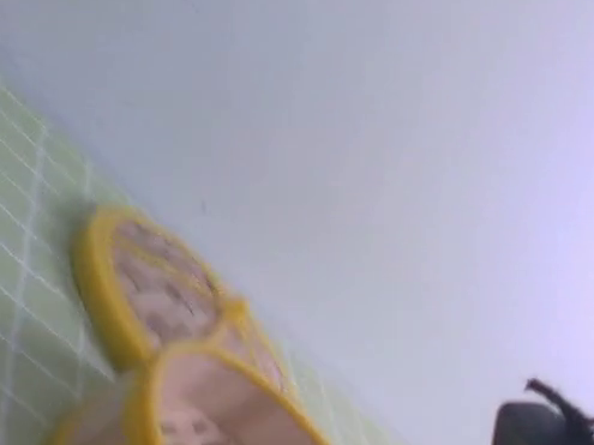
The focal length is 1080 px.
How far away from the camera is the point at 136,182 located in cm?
82.9

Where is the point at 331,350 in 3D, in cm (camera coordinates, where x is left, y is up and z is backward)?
(-3.0, -11.2, -95.4)

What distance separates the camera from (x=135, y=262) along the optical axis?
67.3cm

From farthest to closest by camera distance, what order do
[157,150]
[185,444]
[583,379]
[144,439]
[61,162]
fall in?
[583,379]
[157,150]
[61,162]
[185,444]
[144,439]

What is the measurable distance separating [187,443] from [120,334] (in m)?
0.086

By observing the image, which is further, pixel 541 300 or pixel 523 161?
pixel 541 300

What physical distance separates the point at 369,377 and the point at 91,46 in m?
0.402

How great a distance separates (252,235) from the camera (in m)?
0.875

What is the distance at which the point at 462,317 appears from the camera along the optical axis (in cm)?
95.7

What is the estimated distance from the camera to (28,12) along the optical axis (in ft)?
2.427

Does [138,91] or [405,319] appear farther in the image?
[405,319]

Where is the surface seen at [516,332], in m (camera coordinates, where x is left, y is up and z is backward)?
(-0.190, -0.096, -0.977)

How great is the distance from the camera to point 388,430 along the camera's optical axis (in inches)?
40.02

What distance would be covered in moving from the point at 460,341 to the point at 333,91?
0.280m

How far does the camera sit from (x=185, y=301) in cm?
68.1

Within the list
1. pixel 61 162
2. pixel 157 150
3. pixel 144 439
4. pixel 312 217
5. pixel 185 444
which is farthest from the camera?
pixel 312 217

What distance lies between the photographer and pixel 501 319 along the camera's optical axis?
0.965 meters

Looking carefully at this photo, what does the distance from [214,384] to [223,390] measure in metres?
0.010

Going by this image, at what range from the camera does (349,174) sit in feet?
2.815

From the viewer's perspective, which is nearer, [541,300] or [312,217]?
[312,217]

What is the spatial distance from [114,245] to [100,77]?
0.540 feet

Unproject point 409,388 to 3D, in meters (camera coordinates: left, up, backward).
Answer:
(-0.100, -0.149, -0.996)

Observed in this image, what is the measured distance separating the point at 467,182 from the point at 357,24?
17.1cm
